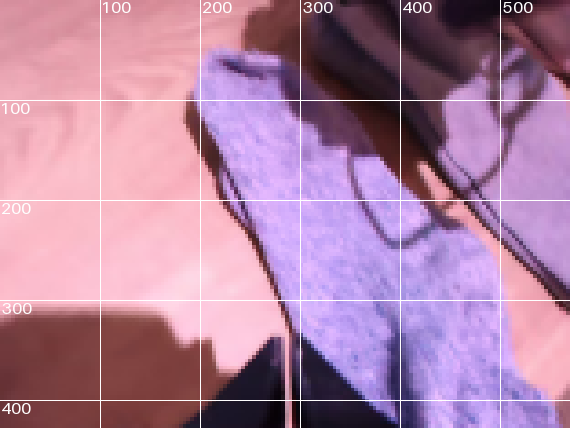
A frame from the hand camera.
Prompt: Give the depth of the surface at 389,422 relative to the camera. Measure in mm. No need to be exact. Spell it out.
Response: eighty-nine millimetres

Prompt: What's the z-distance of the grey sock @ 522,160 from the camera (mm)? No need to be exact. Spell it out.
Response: three hundred thirty-four millimetres

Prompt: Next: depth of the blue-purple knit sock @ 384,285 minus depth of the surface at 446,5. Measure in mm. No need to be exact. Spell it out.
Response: ninety-four millimetres

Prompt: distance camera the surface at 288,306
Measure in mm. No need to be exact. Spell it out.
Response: two hundred seventy-one millimetres

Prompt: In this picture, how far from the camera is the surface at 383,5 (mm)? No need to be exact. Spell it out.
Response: three hundred thirty-four millimetres

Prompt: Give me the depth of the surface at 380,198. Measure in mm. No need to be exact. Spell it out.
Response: three hundred three millimetres

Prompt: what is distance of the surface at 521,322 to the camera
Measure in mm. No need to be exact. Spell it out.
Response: three hundred five millimetres

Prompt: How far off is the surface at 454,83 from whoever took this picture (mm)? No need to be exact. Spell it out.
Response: three hundred twenty-seven millimetres

